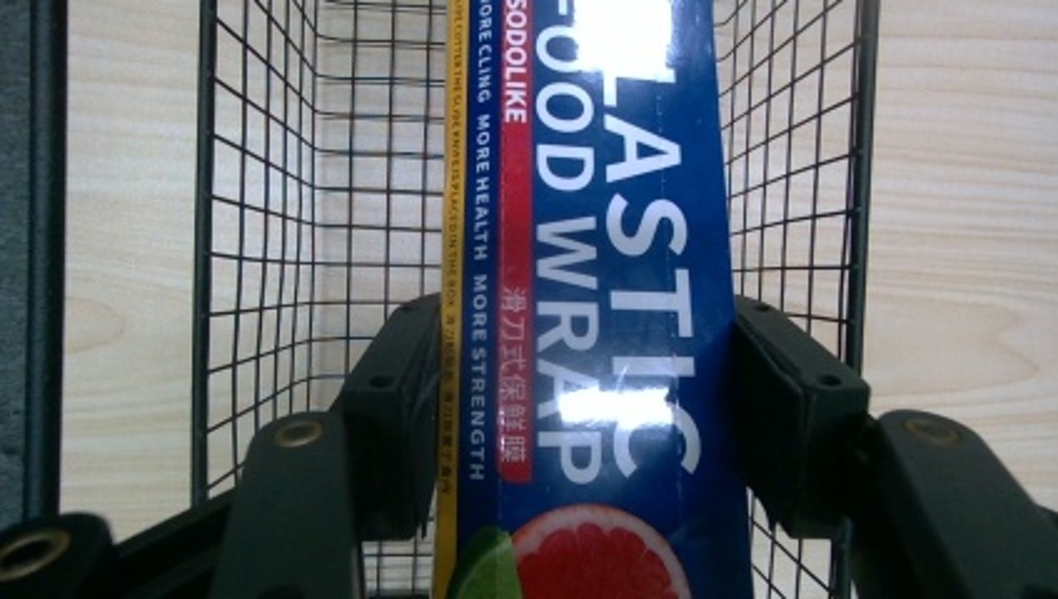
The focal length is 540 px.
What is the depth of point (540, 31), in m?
0.091
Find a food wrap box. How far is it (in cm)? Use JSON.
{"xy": [592, 492], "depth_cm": 7.7}
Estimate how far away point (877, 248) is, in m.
0.211
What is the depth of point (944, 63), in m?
0.211
